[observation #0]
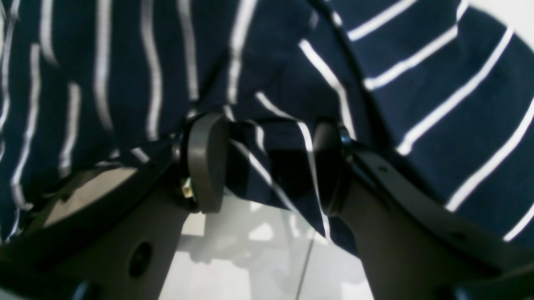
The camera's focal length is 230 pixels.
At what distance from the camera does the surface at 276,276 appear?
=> 15.9 centimetres.
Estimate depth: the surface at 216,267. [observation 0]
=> 16.6 centimetres.
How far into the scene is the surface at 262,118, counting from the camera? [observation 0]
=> 13.6 centimetres.
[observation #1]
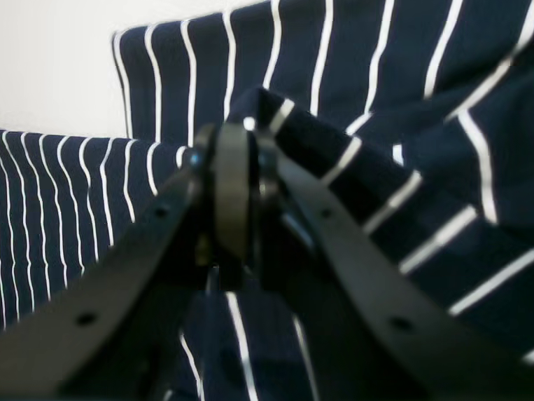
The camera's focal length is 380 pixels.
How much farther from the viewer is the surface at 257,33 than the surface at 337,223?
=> 9.7 centimetres.
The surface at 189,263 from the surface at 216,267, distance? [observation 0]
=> 2.0 centimetres.
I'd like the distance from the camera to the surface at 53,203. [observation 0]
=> 17.4 centimetres.
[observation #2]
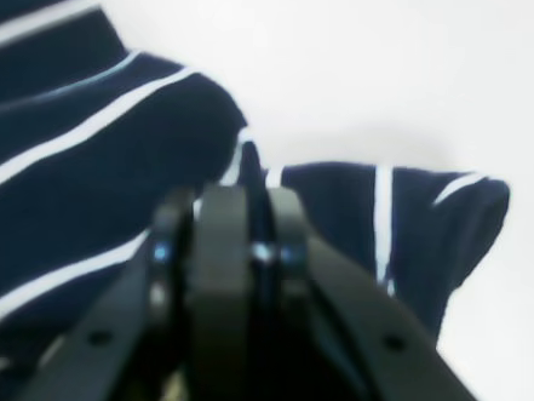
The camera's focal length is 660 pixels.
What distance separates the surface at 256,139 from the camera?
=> 18.7 centimetres.
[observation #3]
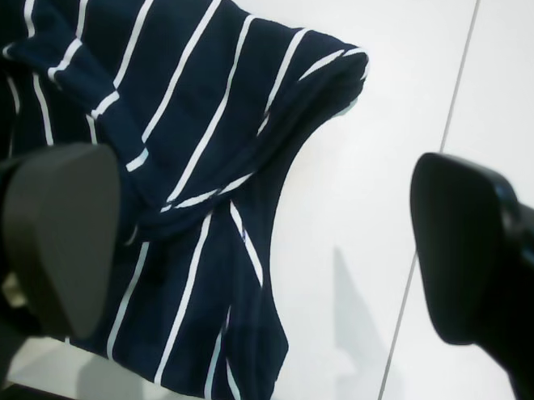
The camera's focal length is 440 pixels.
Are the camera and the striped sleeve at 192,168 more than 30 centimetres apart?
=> No.
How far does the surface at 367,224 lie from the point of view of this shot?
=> 22.1 centimetres.
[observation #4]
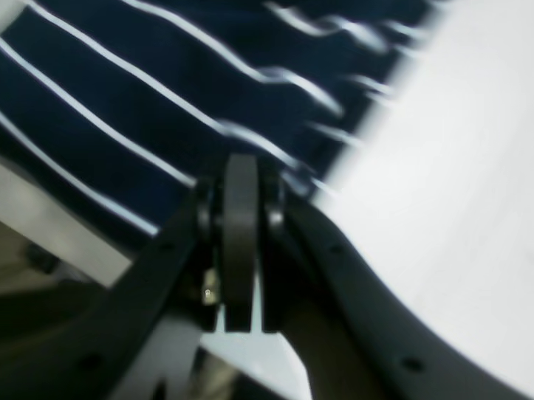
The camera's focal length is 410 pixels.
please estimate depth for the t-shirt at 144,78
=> 23.2 centimetres.
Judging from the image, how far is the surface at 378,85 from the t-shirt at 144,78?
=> 12.9 centimetres.
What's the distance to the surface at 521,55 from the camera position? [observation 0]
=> 11.8 centimetres.
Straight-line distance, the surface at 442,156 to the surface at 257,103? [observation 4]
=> 10.1 centimetres.
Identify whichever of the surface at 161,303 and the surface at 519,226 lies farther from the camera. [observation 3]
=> The surface at 161,303.
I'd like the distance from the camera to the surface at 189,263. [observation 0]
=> 16.9 centimetres.
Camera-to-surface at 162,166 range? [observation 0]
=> 8.1 centimetres.
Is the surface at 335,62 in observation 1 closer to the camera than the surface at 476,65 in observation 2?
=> Yes.
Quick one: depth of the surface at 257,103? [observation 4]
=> 22.5 centimetres.
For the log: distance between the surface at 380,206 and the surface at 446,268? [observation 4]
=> 4.5 centimetres.
